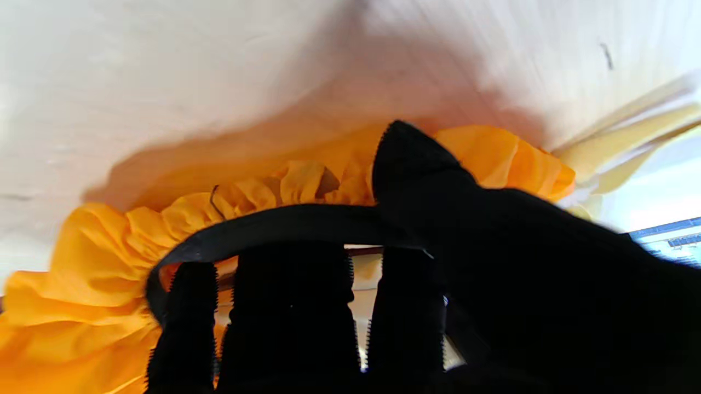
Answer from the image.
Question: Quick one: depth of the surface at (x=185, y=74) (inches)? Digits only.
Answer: 3.6

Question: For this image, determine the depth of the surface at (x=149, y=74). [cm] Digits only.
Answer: 9.1

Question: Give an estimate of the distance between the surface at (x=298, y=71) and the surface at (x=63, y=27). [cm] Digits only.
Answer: 6.1

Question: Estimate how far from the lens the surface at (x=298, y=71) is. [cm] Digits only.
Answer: 9.8

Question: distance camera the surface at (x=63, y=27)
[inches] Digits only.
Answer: 2.9

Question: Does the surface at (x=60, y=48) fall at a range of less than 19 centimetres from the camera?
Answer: Yes.

